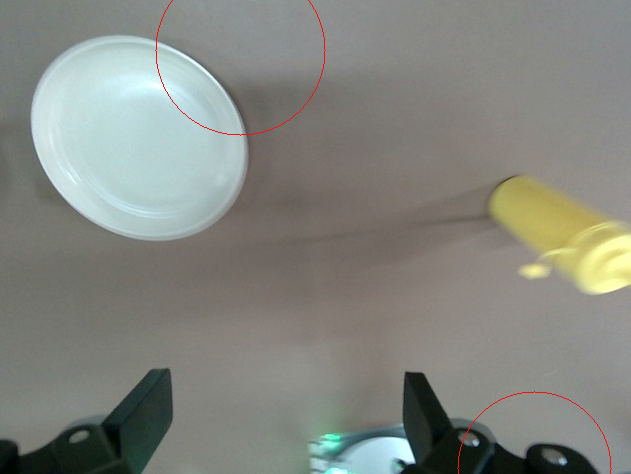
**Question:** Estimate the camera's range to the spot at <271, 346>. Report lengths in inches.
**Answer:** 22 in

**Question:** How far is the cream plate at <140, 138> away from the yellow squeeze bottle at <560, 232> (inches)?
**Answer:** 17 in

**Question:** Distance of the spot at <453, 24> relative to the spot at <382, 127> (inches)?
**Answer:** 5 in

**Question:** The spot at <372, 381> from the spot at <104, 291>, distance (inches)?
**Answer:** 16 in

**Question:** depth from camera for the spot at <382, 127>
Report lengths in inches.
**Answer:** 17 in

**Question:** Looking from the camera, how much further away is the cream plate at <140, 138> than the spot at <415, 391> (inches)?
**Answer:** 11 in

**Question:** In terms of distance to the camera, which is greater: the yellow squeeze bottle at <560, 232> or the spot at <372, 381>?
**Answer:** The spot at <372, 381>

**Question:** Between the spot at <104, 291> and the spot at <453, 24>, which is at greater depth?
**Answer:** The spot at <104, 291>

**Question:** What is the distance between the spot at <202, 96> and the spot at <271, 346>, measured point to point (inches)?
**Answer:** 14 in

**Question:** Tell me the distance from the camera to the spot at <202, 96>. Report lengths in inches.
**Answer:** 15 in

